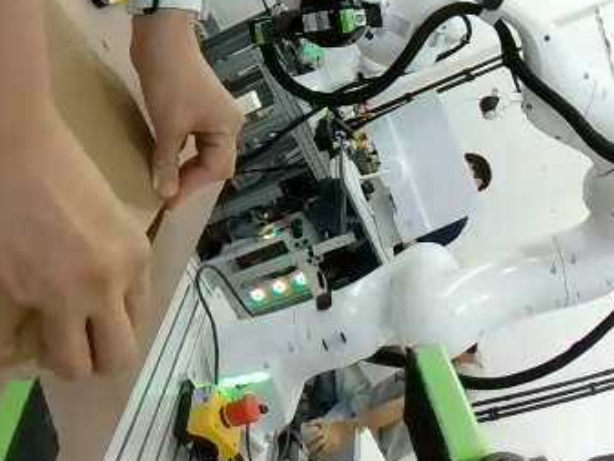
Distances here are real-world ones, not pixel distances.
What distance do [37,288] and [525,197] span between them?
4.080 metres

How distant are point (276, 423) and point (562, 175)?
3475mm

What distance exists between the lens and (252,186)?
8.982 feet

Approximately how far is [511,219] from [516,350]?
959 mm

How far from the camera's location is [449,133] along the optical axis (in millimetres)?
2612

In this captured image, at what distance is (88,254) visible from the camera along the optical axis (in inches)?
11.71

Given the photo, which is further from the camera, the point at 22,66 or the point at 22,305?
the point at 22,305

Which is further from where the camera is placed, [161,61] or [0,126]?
[161,61]

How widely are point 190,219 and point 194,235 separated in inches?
0.82

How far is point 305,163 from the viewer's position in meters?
2.671

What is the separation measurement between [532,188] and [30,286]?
4.078m

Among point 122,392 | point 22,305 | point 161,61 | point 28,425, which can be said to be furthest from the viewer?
point 122,392

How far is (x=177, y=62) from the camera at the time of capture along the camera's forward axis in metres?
0.463

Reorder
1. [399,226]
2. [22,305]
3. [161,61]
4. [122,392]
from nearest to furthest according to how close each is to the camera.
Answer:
1. [22,305]
2. [161,61]
3. [122,392]
4. [399,226]

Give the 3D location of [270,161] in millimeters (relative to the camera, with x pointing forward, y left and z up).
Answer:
(2725, 149, 286)

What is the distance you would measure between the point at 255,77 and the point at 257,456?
193.3 cm

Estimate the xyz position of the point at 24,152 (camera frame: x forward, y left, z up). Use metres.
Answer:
(0.274, 0.125, 0.034)

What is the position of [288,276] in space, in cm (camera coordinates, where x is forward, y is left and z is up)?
(277.6, 7.4, -19.2)

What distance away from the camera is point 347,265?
2.884 metres

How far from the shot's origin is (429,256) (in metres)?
0.942

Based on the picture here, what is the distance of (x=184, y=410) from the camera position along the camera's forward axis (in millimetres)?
851

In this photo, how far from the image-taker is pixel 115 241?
1.020 feet
